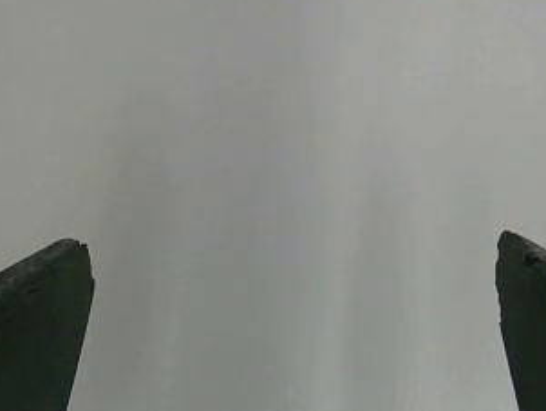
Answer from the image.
**Question:** distance from camera to the surface at [217, 344]? Use cm.
**Answer:** 36.3 cm

**Question:** Does the surface at [105, 359] fall at a range of less than 15 cm from the camera?
**Answer:** No

**Question:** depth of the surface at [320, 171]
Use cm.
**Answer:** 38.8 cm

**Question:** distance from the surface at [105, 359] to the surface at [91, 370]? Use cm.
**Answer:** 0.9 cm

**Question:** depth of the surface at [140, 95]
Use cm.
**Answer:** 39.9 cm

